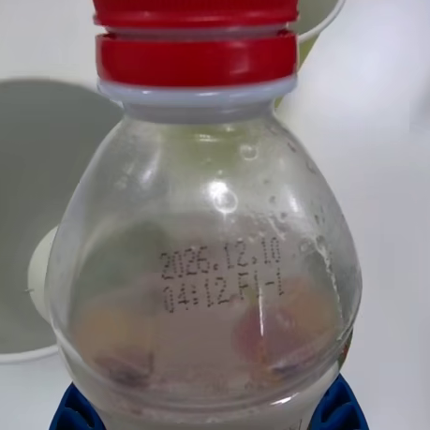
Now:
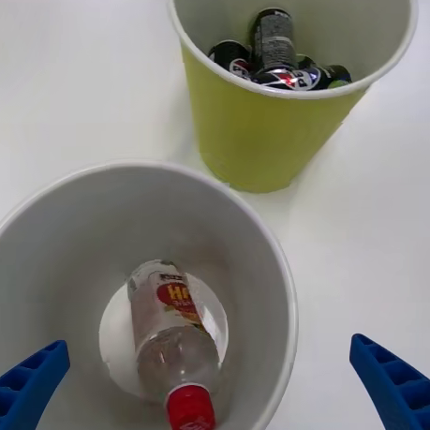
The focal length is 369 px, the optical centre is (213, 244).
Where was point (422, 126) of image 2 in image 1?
[378, 127]
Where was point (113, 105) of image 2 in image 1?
[90, 55]
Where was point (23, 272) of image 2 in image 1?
out of view
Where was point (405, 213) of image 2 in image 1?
[345, 203]
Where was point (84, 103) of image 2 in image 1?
[62, 48]
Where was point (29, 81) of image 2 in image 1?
[13, 19]
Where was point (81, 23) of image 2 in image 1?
out of view
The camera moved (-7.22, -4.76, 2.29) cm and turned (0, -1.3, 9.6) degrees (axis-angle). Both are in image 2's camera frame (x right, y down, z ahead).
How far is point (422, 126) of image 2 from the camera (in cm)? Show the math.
In image 1: (378, 127)
Lens distortion: small
With the camera's turn undone = (378, 127) rotated by (0, 1.3, -9.6) degrees = (366, 99)
Disparity in x = 366 - 422 = -56 px
Pixels from centre = 366 - 213 = 153 px
Depth = (focal length × move right - pixels from centre × move ahead) / disparity = (369 × (-7.22) - 153 × 2.29) / (-56) = (-2664.18 - 350.37) / (-56) = -3014.55 / (-56) = 53.8 cm
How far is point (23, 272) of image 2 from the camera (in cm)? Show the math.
In image 1: out of view, so can't triangulate
Depth by eye ≈ 27.8 cm
